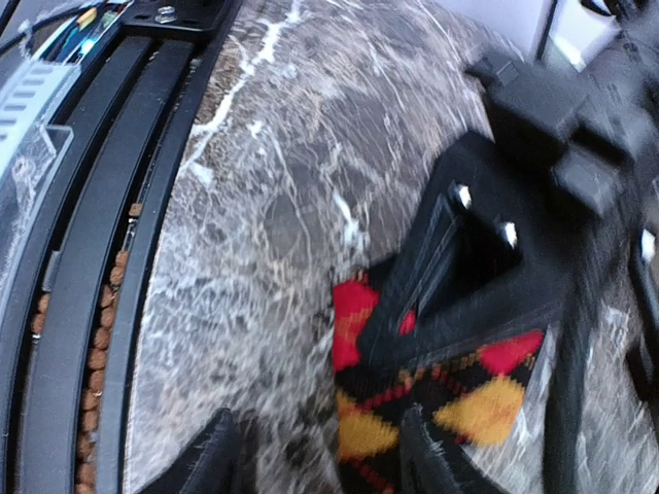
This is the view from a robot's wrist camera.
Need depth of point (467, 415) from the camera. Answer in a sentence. Its depth is about 12.3 cm.
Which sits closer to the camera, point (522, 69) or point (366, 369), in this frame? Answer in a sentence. Point (522, 69) is closer to the camera.
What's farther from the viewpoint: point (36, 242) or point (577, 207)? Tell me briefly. Point (36, 242), I'd say.
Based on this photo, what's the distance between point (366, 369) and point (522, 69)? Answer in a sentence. It comes to 10.7 cm.
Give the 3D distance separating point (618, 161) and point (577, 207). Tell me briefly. Around 1.6 cm, point to point.
